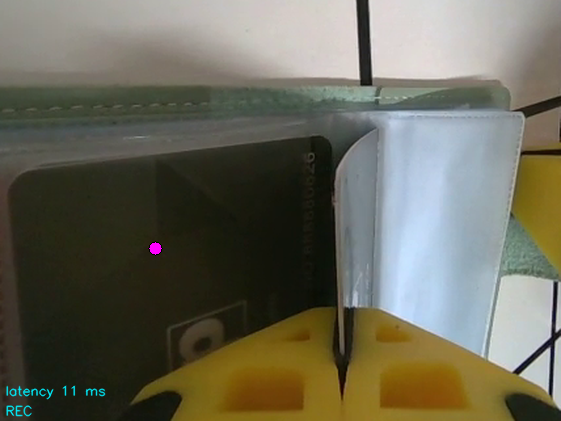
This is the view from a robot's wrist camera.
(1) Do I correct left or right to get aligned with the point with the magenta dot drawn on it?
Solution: left
